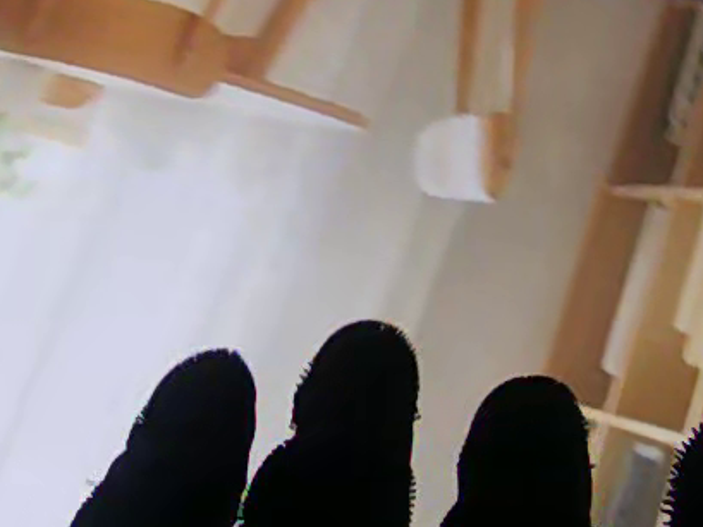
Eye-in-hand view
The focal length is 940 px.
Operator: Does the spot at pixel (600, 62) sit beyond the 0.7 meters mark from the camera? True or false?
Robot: false
